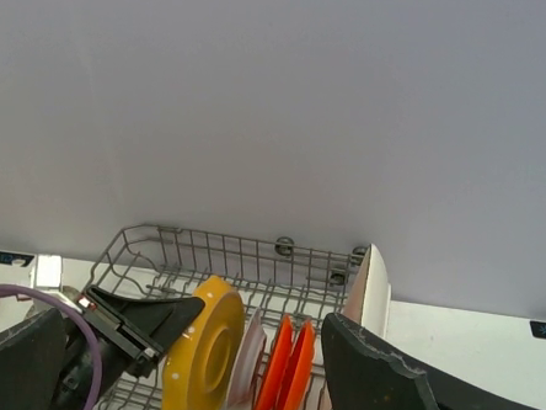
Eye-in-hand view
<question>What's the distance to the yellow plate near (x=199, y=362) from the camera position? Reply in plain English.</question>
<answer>I'd estimate 51.5 centimetres.</answer>
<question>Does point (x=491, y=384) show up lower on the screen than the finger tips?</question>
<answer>Yes.</answer>
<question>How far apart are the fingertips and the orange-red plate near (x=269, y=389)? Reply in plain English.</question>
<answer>I estimate 41.9 centimetres.</answer>
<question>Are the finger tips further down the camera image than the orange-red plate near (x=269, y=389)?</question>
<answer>No.</answer>
